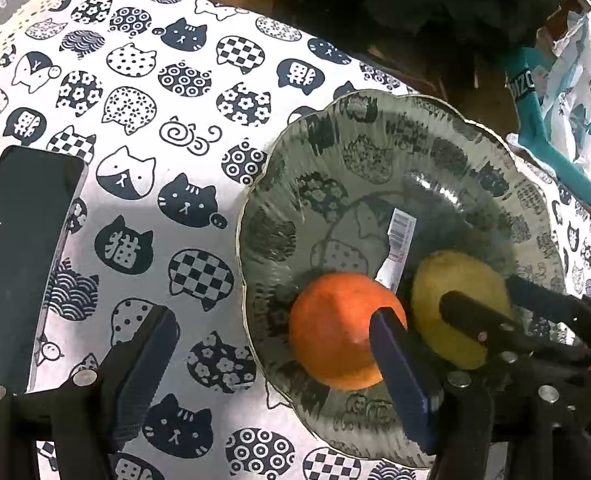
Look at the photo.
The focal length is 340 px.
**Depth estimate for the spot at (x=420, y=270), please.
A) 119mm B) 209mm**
B)

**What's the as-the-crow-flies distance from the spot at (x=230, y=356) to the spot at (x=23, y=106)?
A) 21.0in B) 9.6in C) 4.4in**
B)

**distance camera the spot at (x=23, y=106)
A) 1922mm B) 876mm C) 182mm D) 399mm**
C)

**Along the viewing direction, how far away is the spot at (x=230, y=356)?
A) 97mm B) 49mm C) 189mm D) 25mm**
C)

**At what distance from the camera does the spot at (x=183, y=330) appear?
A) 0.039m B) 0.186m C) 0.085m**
B)

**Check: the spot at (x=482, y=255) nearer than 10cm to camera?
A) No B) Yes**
A)

